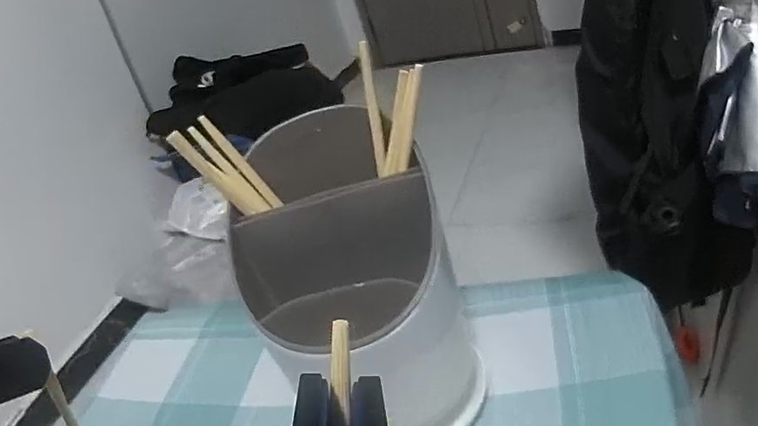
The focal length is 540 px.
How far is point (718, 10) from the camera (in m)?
0.28
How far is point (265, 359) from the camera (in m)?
0.41
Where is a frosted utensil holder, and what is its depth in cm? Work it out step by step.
Pixel: (353, 243)
Edge pixels: (252, 317), (450, 259)
Size in pixels = sqrt((450 - 252)^2 + (317 - 259)^2) = 206 px
Physical size ≈ 10.1 cm
Distance from the camera = focal length * physical size / size in pixels = 540 * 10.1 / 206 = 26.5 cm
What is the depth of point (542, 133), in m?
1.52
